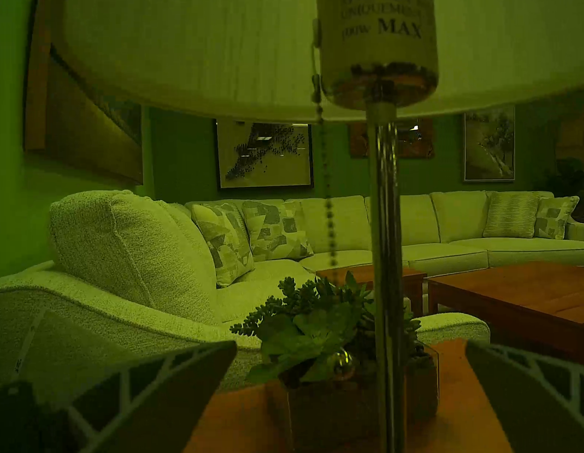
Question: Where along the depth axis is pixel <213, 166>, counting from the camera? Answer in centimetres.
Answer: 269.8

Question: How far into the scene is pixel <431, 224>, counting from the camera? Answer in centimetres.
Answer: 277.6

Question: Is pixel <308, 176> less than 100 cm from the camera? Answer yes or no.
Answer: No

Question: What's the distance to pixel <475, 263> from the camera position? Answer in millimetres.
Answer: 2243

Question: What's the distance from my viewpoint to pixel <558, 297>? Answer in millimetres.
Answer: 1281

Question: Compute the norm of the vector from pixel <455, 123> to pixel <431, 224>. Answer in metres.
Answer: 1.055

